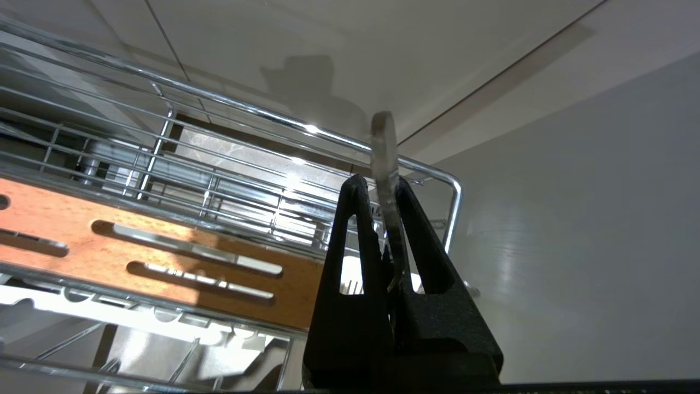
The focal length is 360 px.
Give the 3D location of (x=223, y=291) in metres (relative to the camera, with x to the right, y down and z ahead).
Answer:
(-0.075, 0.054, 0.212)

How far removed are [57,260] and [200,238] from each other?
0.079m

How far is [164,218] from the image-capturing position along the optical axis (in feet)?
0.702

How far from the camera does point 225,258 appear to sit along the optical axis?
0.216 metres

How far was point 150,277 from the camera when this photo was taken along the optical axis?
20.8cm

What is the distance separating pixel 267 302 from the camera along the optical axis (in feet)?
0.701

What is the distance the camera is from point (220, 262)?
21.6 centimetres

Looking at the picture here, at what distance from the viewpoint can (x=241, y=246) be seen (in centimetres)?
21.7

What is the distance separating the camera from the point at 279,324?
21.3cm

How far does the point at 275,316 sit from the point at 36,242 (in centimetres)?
14.5

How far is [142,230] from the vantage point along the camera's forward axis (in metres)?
0.212

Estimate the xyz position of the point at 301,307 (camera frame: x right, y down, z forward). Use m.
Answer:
(-0.029, 0.065, 0.216)

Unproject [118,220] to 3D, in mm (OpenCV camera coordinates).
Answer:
(-137, 12, 212)

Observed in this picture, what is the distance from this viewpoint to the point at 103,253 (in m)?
0.207
